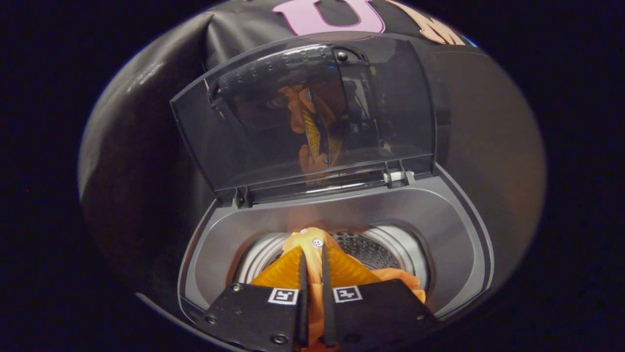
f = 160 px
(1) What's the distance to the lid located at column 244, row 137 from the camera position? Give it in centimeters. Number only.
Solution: 19.7
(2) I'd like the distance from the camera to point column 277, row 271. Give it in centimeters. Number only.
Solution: 8.8
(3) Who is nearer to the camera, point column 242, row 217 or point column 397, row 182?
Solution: point column 397, row 182
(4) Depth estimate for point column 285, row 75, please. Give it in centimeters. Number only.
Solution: 14.3
